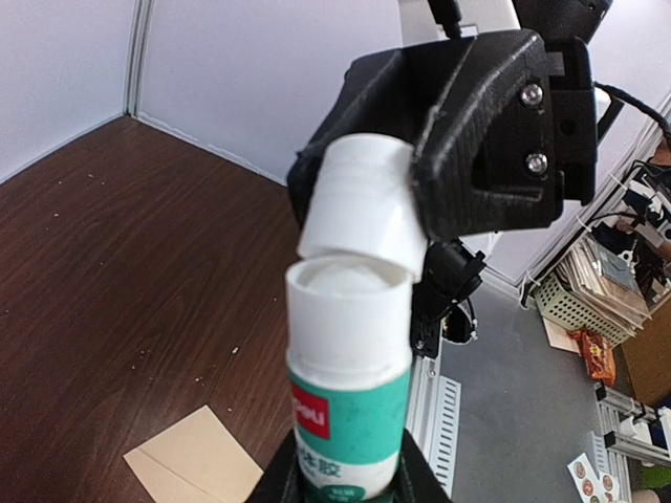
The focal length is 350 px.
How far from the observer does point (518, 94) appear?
87 mm

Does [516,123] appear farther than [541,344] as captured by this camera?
No

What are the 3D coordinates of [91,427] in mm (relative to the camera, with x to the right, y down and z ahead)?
(-258, 168, 269)

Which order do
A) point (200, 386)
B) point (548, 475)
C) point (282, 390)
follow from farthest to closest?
1. point (548, 475)
2. point (282, 390)
3. point (200, 386)

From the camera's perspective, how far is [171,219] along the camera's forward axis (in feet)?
1.65

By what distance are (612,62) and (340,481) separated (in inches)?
27.14

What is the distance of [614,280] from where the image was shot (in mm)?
619

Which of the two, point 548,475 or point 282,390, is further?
point 548,475

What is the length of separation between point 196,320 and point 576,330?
2.499 ft

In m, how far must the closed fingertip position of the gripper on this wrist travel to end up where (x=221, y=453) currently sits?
0.29

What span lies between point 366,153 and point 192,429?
35.9 cm

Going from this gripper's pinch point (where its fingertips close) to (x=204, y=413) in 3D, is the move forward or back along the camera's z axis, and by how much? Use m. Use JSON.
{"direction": "forward", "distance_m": 0.240}

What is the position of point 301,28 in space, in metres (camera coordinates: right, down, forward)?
(-0.078, -0.420, 0.539)

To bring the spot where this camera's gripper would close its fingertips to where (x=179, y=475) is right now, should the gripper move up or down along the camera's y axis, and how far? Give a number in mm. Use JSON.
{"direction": "down", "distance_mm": 156}

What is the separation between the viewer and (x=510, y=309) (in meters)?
0.67

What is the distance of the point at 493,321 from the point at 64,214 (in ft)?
2.49

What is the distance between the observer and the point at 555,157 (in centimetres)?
10.9

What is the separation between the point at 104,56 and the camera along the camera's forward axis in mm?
528

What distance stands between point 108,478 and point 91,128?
0.68 m

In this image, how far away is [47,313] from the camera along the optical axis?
321 mm

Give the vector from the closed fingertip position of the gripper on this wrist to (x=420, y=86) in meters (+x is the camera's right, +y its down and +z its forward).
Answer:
(0.024, -0.112, 0.014)

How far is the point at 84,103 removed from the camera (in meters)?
0.54

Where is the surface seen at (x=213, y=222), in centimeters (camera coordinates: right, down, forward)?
(-20.9, -6.3, 53.4)

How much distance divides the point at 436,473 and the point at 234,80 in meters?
0.76

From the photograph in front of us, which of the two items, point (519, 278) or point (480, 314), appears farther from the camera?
point (519, 278)

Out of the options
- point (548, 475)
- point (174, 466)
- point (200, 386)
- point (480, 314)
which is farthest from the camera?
point (480, 314)

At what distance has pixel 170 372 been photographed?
35.0cm
